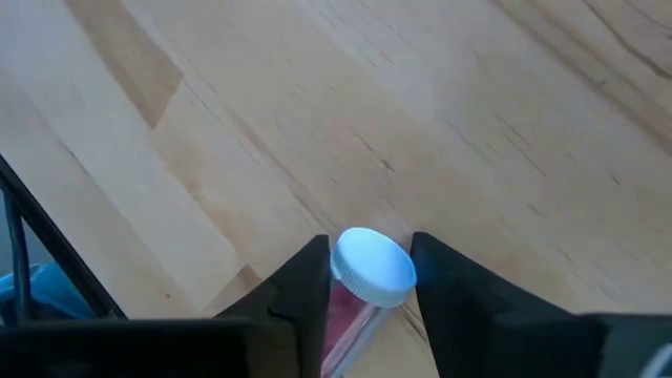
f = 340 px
Prompt: The point at [56, 92] farther than the point at [146, 22] by? Answer in a sentence.
Response: Depth difference is 1.1in.

Prompt: Please compare the point at [267, 296] and the point at [492, 109] and say which is nearer to the camera. Tell me briefly.
Response: Closer: the point at [267, 296]

Prompt: How far does the point at [550, 224] lie from the point of view of this shot? Answer in a sentence.
Response: The depth is 3.6in.

Prompt: Out of the point at [337, 209] and the point at [635, 22], which is closer in? Tell me briefly.
Response: Going with the point at [635, 22].

Prompt: Estimate the true distance between the point at [635, 22] and the point at [492, 109]. Tell me briefly.
Response: 1.3in

